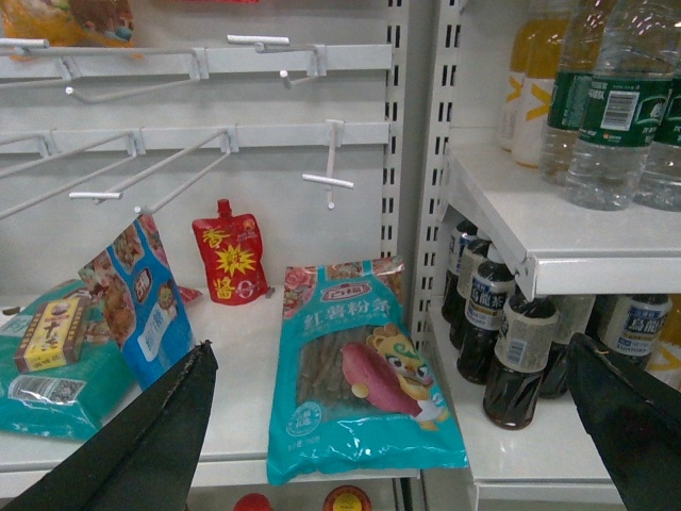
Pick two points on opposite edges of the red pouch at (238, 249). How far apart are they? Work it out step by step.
Real size ~ 9.5 cm
Opposite edges: (202, 259), (262, 244)
Size in the image = sqrt((262 - 202)**2 + (259 - 244)**2) = 62 px
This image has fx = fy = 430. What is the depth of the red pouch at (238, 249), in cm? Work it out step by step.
Depth = focal length * real size / size in the image = 430 * 9.5 / 62 = 65.9 cm
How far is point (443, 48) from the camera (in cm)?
58.4
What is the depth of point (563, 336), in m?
0.537
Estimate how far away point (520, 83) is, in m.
0.525
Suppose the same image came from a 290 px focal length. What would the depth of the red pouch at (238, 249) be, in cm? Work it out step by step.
Depth = focal length * real size / size in the image = 290 * 9.5 / 62 = 44.4 cm
